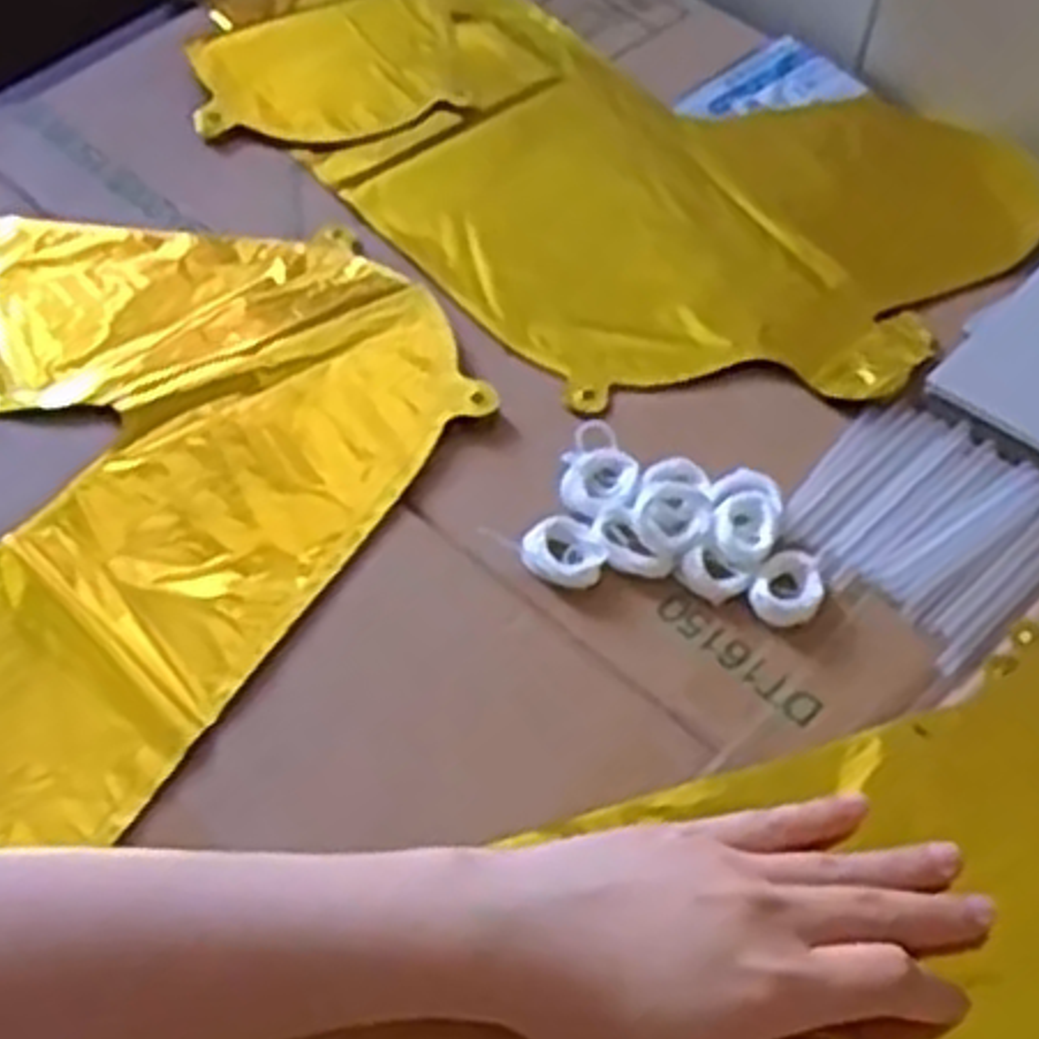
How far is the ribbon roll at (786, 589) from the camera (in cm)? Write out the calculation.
Edges: (787, 549), (787, 630)
Actual size: about 2.7 cm
Size in the image = 630 - 549 = 81 px
Focal length: about 1450 px
Depth = focal length * actual size / size in the image = 1450 * 2.7 / 81 = 48.3 cm
